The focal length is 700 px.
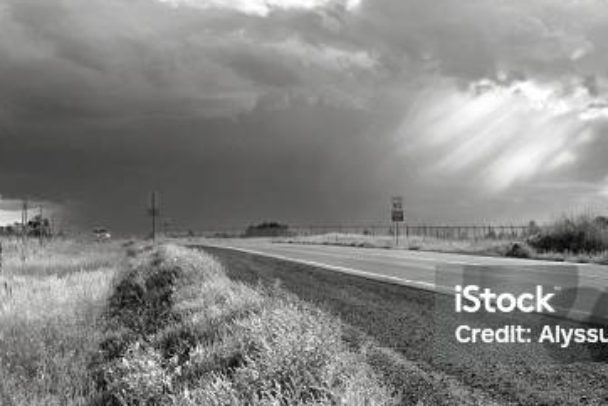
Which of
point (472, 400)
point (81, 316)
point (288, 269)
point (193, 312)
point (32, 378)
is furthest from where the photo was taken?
point (288, 269)

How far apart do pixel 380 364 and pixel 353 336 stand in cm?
173

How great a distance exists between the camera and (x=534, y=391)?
225 inches

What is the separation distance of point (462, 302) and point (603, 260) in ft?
46.3

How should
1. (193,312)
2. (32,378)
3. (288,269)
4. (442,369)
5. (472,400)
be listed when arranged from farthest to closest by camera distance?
(288,269)
(193,312)
(32,378)
(442,369)
(472,400)

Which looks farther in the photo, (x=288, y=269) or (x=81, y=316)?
(x=288, y=269)

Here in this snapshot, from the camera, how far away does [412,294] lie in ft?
43.5

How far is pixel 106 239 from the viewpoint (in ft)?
211

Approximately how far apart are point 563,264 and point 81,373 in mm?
15875

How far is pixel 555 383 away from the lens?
19.5 ft

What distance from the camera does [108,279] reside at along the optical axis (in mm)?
21384

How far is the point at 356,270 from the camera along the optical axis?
66.0 feet

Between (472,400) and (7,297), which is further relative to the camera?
(7,297)

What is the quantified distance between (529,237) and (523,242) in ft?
2.35

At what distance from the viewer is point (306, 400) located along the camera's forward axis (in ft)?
17.2

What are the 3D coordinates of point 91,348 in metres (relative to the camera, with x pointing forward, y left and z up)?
(10.51, 3.10, -2.13)

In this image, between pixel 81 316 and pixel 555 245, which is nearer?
pixel 81 316

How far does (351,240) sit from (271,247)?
12.2 meters

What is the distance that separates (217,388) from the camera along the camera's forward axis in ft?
18.4

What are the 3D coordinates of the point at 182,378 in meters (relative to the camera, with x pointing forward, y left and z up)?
(7.26, 1.23, -1.79)

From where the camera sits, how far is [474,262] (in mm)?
22521

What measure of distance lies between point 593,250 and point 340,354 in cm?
2575

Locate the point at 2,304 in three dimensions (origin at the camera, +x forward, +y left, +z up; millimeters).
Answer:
(13355, 5550, -1881)
